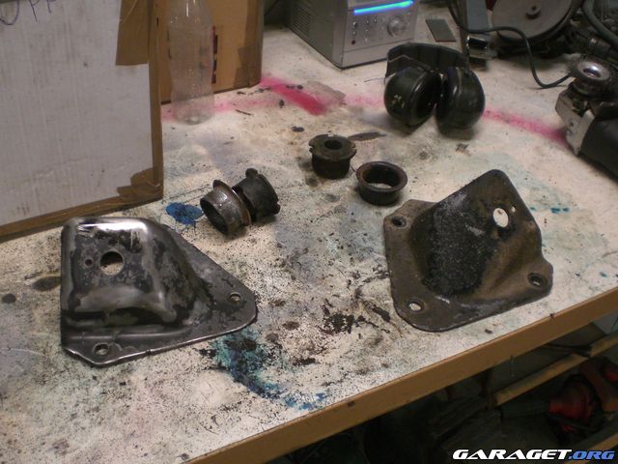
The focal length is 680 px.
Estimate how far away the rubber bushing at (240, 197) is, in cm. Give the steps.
Opposite edges: (205, 216), (271, 184)
Real span ≈ 8.9 cm
Span in pixels = √((271 - 205)² + (216 - 184)²) = 73 px
Distance = focal length · real span / span in pixels = 680 · 8.9 / 73 = 82.9 cm
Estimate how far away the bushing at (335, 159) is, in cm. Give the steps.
Opposite edges: (309, 151), (356, 151)
Real span ≈ 6.5 cm
Span in pixels = 356 - 309 = 47 px
Distance = focal length · real span / span in pixels = 680 · 6.5 / 47 = 94.0 cm
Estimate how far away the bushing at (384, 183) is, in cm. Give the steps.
Opposite edges: (356, 182), (407, 182)
Real span ≈ 6.7 cm
Span in pixels = 407 - 356 = 51 px
Distance = focal length · real span / span in pixels = 680 · 6.7 / 51 = 89.3 cm
